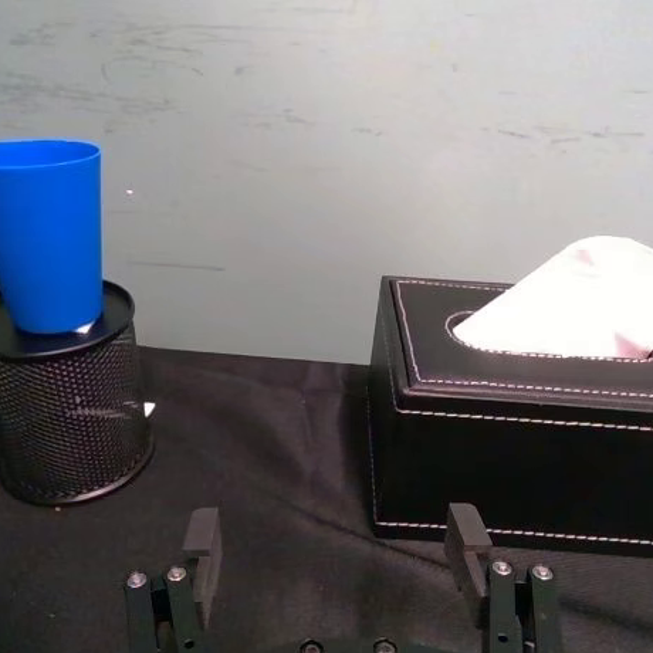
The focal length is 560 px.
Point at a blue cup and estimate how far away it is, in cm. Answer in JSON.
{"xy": [30, 190], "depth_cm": 22.7}
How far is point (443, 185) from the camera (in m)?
0.611
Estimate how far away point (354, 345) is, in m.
0.731
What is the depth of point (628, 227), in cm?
61.4
